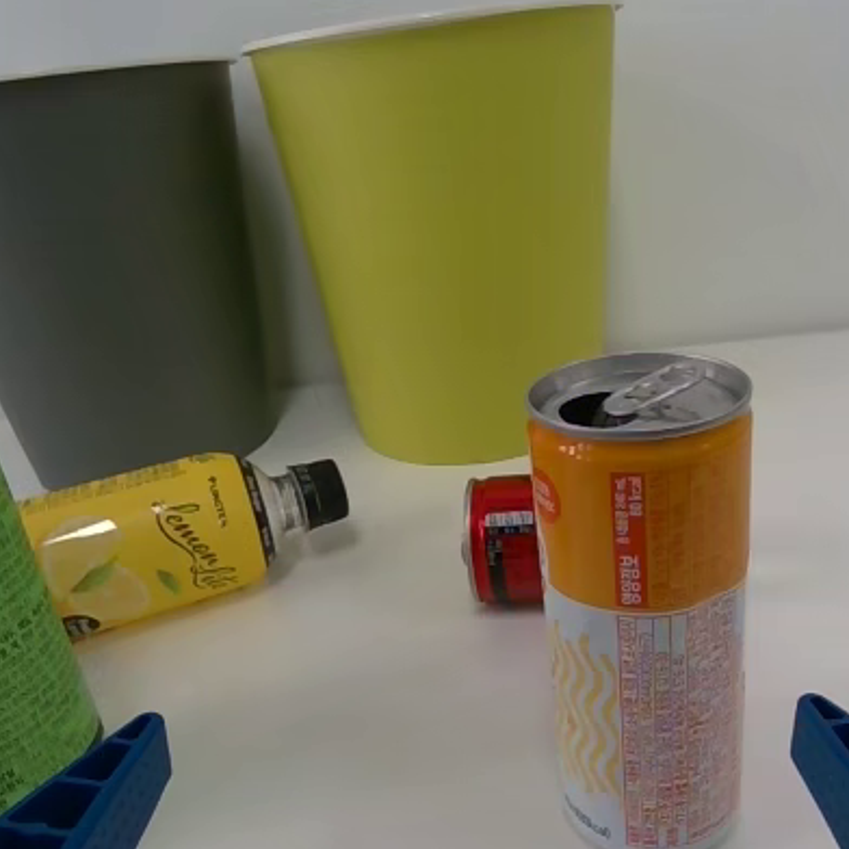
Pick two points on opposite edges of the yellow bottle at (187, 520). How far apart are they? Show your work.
True size ≈ 6.4 cm
Edges: (173, 464), (210, 603)
Size in the image = √((210 - 173)² + (603 - 464)²) = 144 px
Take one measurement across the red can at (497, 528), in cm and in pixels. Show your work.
True size ≈ 5.3 cm
Edges: (493, 477), (505, 606)
Size in the image = √((505 - 493)² + (606 - 477)²) = 130 px
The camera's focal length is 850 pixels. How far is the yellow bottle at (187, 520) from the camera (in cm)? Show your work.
Depth = focal length · true size / size in the image = 850 · 6.4 / 144 = 37.8 cm
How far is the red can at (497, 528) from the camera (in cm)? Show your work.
Depth = focal length · true size / size in the image = 850 · 5.3 / 130 = 34.7 cm
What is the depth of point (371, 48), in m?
0.38
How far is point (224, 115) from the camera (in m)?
0.48
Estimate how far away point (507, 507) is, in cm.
33.5
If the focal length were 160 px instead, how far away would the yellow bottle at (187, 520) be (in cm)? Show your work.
Depth = focal length · true size / size in the image = 160 · 6.4 / 144 = 7.1 cm
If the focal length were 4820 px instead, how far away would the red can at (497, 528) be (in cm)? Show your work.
Depth = focal length · true size / size in the image = 4820 · 5.3 / 130 = 196.5 cm
